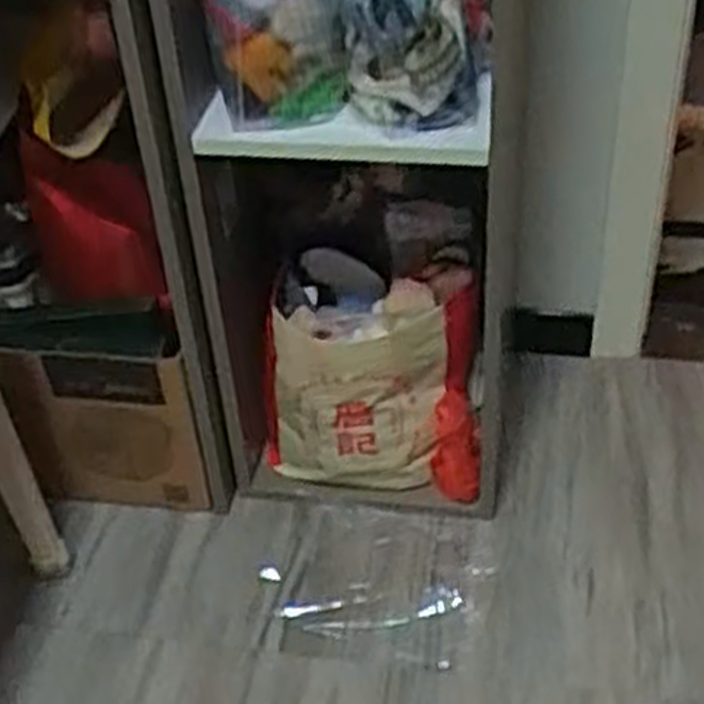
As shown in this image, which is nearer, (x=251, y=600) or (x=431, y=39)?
(x=431, y=39)

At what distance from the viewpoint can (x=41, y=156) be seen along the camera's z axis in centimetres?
127.5

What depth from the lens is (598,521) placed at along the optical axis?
1.445 metres

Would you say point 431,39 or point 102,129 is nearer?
point 431,39

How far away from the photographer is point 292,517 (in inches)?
57.63

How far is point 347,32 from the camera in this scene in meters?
1.143

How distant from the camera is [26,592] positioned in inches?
56.39

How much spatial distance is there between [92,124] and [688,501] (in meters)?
0.906

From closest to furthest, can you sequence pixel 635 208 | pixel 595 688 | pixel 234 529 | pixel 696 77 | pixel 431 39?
pixel 431 39 < pixel 595 688 < pixel 234 529 < pixel 635 208 < pixel 696 77

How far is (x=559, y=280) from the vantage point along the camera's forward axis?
1713 mm

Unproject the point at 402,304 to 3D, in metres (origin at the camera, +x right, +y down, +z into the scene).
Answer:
(0.063, -0.059, 1.379)

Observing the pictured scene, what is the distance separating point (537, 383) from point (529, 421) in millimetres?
107

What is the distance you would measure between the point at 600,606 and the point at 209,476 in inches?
21.41

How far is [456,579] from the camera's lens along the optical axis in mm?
1367

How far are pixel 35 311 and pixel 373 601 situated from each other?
1.841 ft

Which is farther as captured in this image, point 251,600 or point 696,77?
point 696,77

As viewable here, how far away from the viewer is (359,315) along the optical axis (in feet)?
4.422

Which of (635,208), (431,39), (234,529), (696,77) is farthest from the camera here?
(696,77)

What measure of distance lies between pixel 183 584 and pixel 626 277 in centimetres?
83.8

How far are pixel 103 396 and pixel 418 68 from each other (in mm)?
573

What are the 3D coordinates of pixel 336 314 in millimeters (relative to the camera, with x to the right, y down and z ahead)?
(-19, -46, 1369)

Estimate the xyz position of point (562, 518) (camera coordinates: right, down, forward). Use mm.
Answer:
(275, 218, 1442)

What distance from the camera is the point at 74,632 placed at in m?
1.373
